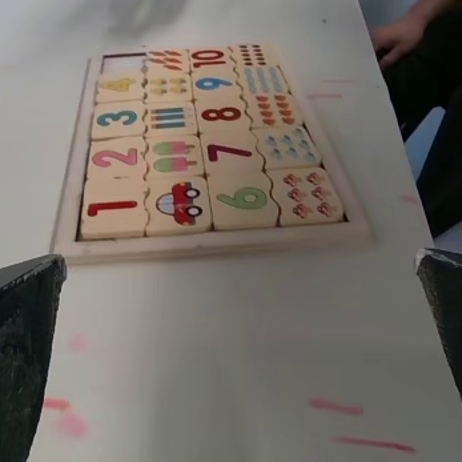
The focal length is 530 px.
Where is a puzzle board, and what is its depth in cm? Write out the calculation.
Location: (200, 155)
Opposite edges: (70, 158), (328, 141)
Apparent size = √((328 - 70)² + (158 - 141)²) = 259 px
Physical size ≈ 13.1 cm
Distance from the camera = focal length · physical size / apparent size = 530 · 13.1 / 259 = 26.8 cm
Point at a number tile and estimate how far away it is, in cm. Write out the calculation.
Location: (115, 203)
Opposite edges: (81, 209), (145, 209)
Apparent size = 145 - 81 = 64 px
Physical size ≈ 2.8 cm
Distance from the camera = focal length · physical size / apparent size = 530 · 2.8 / 64 = 23.2 cm
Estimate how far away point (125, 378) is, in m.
0.17
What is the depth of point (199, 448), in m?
0.15
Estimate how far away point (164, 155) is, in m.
0.26
